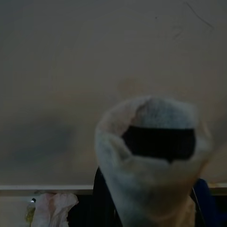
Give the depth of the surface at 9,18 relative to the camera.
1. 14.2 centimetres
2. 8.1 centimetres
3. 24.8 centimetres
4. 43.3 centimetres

3

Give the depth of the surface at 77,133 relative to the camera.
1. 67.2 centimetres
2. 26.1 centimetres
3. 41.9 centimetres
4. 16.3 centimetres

3

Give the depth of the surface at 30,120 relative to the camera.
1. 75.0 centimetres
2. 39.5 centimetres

2

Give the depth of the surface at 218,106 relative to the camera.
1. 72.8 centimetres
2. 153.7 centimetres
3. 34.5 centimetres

3

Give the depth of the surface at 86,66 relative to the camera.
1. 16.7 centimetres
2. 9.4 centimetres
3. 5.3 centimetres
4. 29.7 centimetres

4

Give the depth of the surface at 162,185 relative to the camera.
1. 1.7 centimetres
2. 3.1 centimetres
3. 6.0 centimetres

3

